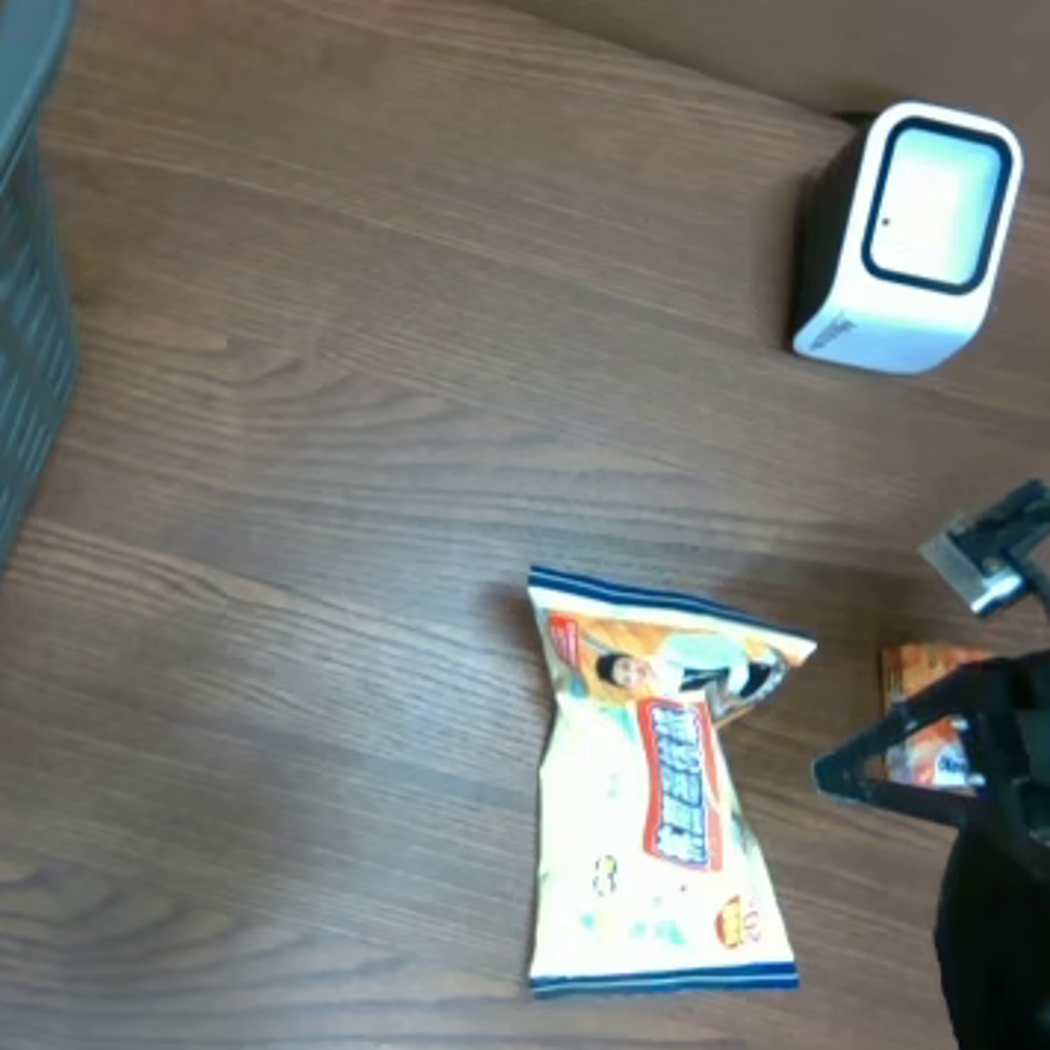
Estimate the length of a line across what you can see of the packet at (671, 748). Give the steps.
Actual size ≈ 19.6 cm
Endpoints: (670, 593), (673, 988)
Apparent size = √((673 − 670)² + (988 − 593)²) = 395 px
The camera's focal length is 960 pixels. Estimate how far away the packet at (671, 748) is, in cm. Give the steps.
Distance = focal length × actual size / apparent size = 960 × 19.6 / 395 = 47.6 cm
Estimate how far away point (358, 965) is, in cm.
47.4
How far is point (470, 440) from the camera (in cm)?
52.9
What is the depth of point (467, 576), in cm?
51.5
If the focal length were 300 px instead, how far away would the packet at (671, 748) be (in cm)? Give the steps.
Distance = focal length × actual size / apparent size = 300 × 19.6 / 395 = 14.9 cm
